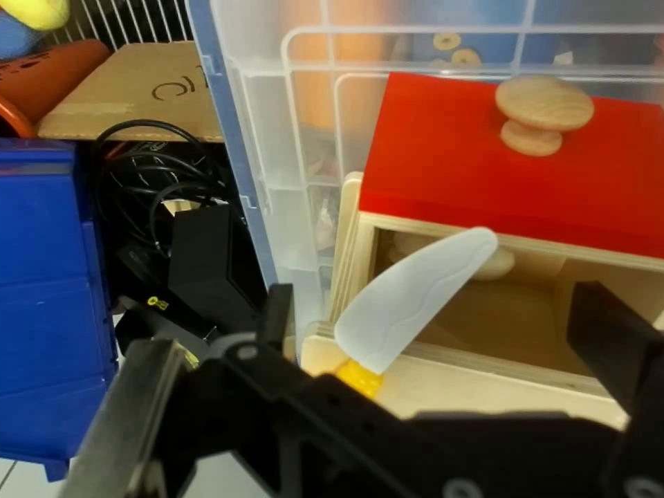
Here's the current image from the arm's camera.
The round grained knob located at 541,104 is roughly 2.8 cm across.
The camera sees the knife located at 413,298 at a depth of 16.8 cm.
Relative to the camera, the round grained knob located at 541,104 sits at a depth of 16.9 cm.
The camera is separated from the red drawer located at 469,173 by 17.3 cm.
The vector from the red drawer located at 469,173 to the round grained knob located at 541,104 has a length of 3.2 cm.
